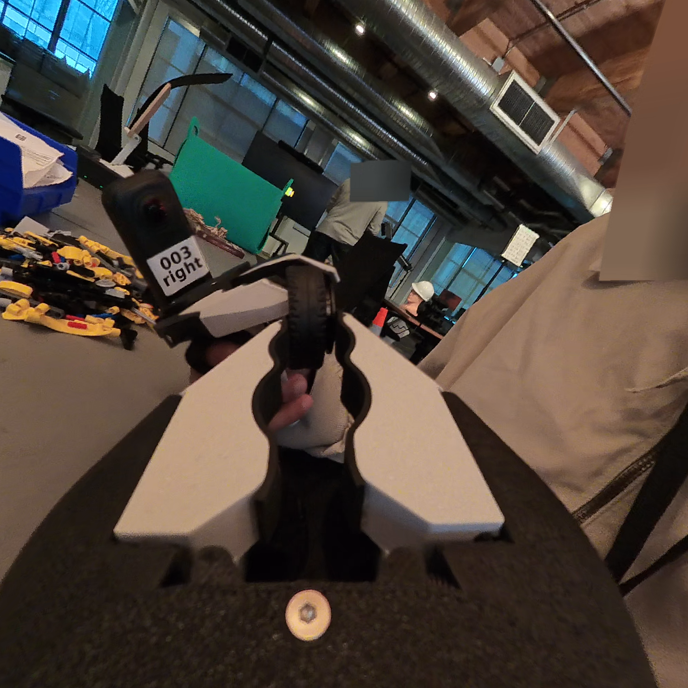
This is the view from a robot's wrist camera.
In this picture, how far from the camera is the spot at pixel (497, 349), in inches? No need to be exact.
13 in
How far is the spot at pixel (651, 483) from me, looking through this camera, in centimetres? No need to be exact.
21 cm
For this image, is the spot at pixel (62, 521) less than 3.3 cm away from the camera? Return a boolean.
false
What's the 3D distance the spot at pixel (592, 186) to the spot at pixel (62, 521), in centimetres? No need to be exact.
510 cm
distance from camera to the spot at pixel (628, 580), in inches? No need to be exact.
8 in
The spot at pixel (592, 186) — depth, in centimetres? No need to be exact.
413 cm
